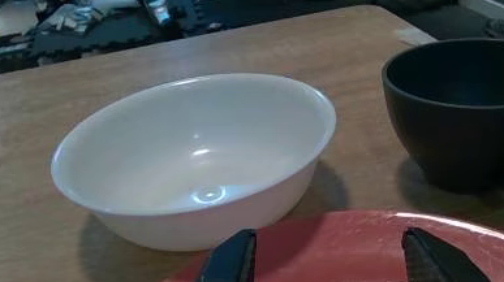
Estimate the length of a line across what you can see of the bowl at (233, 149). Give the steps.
Real span ≈ 13.6 cm
Endpoints: (75, 202), (334, 116)
Span in pixels = √((334 - 75)² + (202 - 116)²) = 273 px
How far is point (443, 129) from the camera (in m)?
0.265
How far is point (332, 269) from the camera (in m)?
0.248
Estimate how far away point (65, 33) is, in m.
1.544
